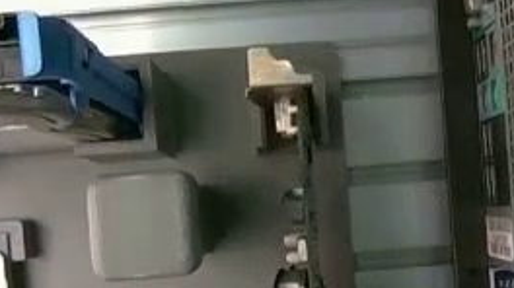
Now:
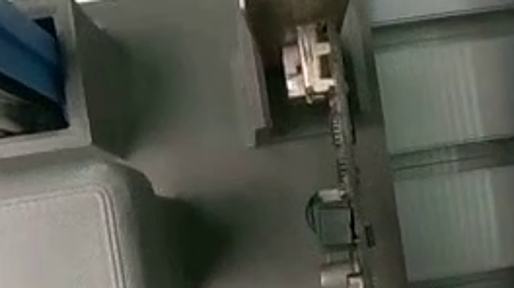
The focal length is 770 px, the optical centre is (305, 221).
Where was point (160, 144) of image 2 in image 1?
[198, 149]
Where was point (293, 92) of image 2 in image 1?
[278, 129]
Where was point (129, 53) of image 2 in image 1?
[180, 88]
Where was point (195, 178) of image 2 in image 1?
[218, 172]
